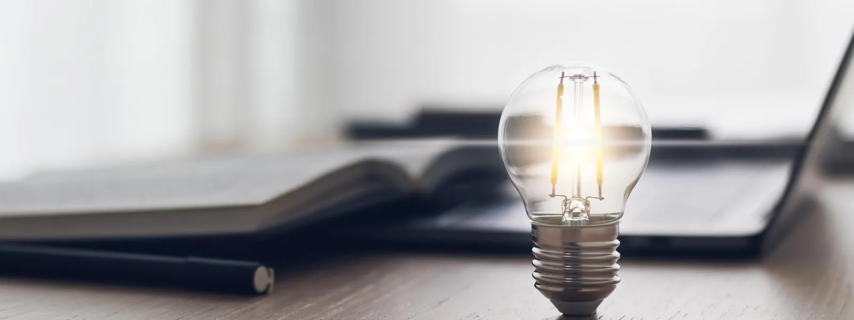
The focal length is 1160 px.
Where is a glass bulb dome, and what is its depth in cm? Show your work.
Position in the image: (575, 144)
Edge pixels: (571, 62), (576, 224)
Size in pixels = sqrt((576 - 571)^2 + (224 - 62)^2) = 162 px
Actual size: about 4.8 cm
Depth = focal length * actual size / size in pixels = 1160 * 4.8 / 162 = 34.4 cm
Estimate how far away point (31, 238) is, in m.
0.403
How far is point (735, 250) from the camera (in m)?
0.405
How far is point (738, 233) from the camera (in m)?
0.405
